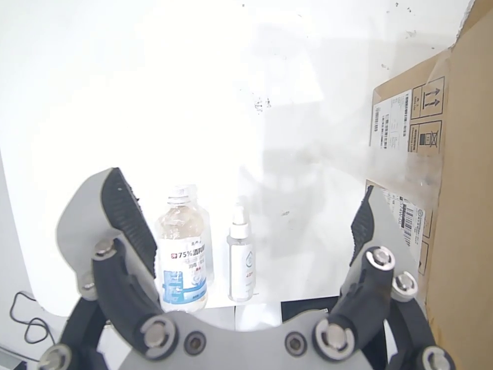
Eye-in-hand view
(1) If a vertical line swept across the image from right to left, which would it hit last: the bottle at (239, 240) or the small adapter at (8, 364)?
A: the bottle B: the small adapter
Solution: B
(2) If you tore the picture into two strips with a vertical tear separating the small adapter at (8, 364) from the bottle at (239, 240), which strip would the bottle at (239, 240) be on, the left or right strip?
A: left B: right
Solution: B
